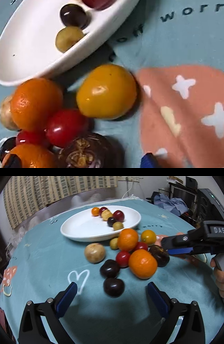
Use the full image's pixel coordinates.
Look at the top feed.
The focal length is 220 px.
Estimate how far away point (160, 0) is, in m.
0.18
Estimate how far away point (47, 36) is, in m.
0.28
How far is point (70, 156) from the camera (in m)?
0.14
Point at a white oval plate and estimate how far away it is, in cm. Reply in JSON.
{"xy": [27, 46], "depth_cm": 30.6}
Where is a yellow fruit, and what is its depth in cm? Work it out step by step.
Position in the image: (105, 91)
Edges: (93, 118), (124, 67)
Size in the image = √((124 − 93)² + (118 − 67)²) = 60 px
Physical size ≈ 3.9 cm
Distance from the camera = focal length × physical size / size in the image = 220 × 3.9 / 60 = 14.3 cm
